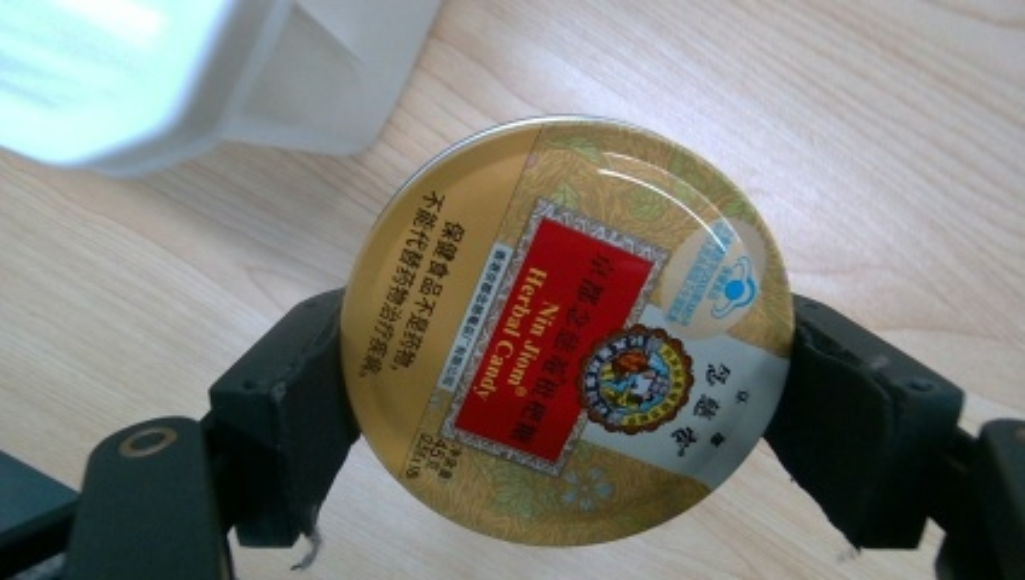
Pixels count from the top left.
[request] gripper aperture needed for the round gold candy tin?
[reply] 2.7 inches
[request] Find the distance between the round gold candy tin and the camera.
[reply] 3.1 inches
